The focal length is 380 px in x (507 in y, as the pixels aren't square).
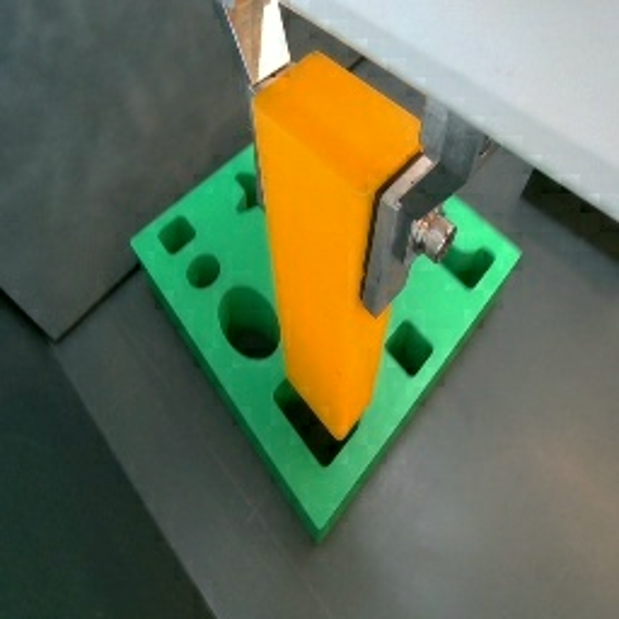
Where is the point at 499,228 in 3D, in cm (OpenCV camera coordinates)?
(20.1, -6.4, 38.4)

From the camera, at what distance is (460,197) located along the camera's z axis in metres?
0.404

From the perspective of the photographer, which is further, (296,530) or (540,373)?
(540,373)

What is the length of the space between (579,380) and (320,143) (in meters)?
0.309

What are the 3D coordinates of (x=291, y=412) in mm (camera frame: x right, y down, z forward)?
(-9, 59, 300)

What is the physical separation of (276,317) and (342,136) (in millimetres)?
184

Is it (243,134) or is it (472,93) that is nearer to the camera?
(472,93)

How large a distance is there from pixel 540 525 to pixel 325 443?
0.159 m

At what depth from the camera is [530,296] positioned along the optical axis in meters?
0.349

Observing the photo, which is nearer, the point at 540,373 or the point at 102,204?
the point at 540,373

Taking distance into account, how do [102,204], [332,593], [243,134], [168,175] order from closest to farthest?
1. [332,593]
2. [102,204]
3. [168,175]
4. [243,134]

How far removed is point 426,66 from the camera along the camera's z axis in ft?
0.232

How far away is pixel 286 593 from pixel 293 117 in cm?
23.0

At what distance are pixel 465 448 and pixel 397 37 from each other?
0.272m

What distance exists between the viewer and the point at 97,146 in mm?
339

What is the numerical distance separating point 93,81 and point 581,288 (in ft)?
1.535

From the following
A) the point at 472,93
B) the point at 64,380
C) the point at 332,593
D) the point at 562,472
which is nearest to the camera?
the point at 472,93

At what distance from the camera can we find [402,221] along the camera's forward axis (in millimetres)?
109

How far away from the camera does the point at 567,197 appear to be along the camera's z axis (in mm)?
390

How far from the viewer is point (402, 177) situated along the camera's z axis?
4.42 inches

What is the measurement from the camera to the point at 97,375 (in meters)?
0.322

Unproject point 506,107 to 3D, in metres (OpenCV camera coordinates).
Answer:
(0.035, -0.026, 0.064)

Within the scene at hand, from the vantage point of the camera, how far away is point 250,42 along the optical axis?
131 mm
